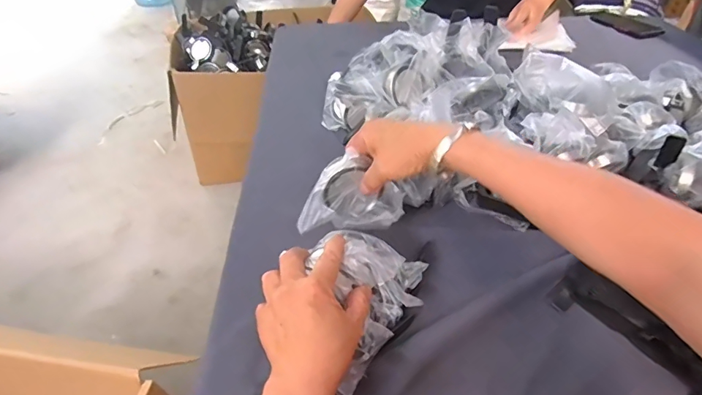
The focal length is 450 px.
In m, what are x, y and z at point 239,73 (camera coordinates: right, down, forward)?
(-0.304, -0.337, 1.223)

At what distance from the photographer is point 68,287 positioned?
111.9 centimetres

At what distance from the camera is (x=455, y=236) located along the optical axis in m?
0.536

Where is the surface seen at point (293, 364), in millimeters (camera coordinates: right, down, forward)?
(-44, 128, 344)

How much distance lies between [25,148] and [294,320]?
5.761 ft

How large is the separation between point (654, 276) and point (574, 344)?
6.44 inches

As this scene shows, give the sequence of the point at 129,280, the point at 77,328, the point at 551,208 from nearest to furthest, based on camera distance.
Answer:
the point at 551,208
the point at 77,328
the point at 129,280

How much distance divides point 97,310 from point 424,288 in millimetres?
915

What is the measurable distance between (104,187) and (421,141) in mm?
1326

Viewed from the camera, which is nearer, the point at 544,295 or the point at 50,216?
the point at 544,295

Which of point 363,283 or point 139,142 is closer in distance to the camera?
point 363,283

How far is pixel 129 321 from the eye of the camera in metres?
1.034

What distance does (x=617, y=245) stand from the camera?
1.042 ft

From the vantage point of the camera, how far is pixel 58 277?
1140mm

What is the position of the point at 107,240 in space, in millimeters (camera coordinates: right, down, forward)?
(-681, 120, 1257)

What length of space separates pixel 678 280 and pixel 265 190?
1.559 ft

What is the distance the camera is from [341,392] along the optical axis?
37.6 cm

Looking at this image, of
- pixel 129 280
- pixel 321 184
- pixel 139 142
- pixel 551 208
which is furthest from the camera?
pixel 139 142

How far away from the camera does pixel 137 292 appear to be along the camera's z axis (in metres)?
1.108

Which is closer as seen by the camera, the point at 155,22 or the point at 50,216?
the point at 50,216

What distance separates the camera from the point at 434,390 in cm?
39.5

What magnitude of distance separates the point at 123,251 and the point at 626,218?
123.2cm

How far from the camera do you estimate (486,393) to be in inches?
15.63
